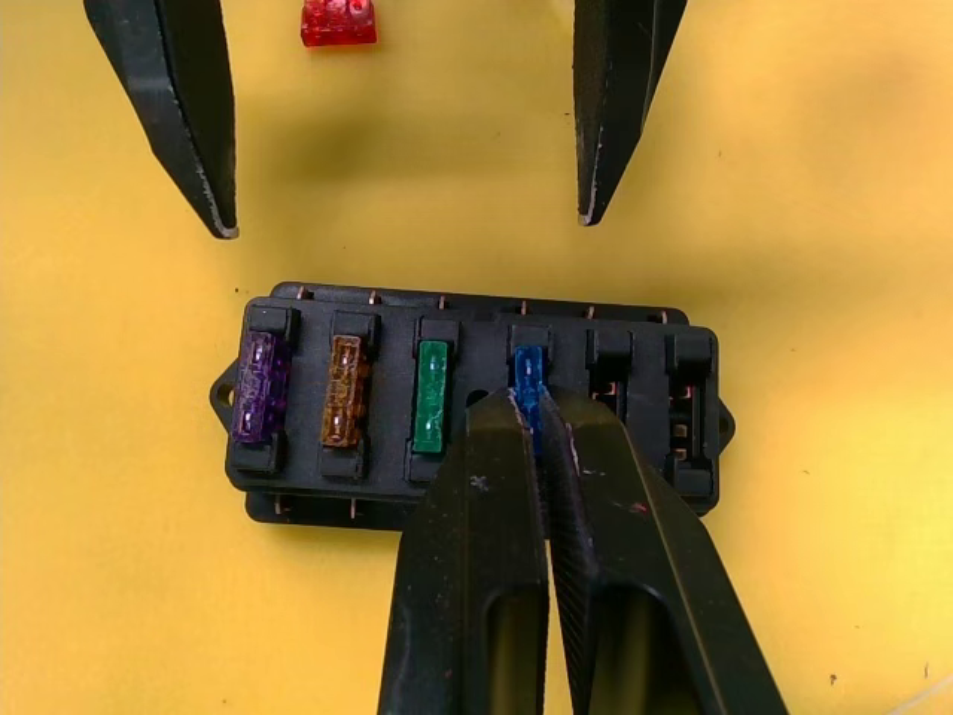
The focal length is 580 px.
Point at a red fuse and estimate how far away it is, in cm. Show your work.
Location: (338, 23)
Opposite edges: (301, 24), (375, 24)
Apparent size = 375 - 301 = 74 px
Real size ≈ 1.8 cm
Distance = focal length * real size / apparent size = 580 * 1.8 / 74 = 14.1 cm
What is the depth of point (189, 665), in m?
0.123
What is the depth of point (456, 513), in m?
0.065
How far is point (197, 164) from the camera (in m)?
0.105
